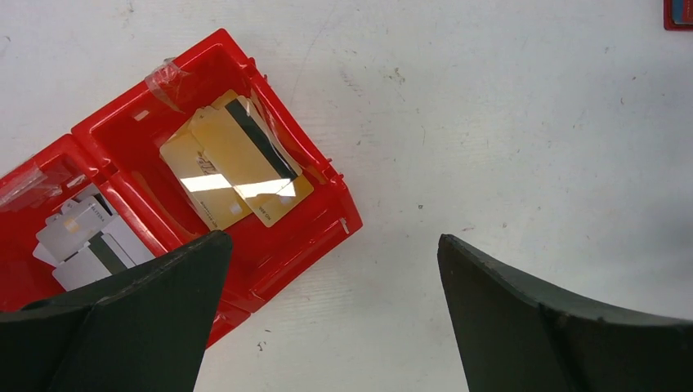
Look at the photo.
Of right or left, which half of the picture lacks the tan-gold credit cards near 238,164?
Right.
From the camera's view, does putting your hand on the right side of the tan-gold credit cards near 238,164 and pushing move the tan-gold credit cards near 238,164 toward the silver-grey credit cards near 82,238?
Yes.
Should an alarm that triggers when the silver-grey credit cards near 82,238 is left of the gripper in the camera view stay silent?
No.
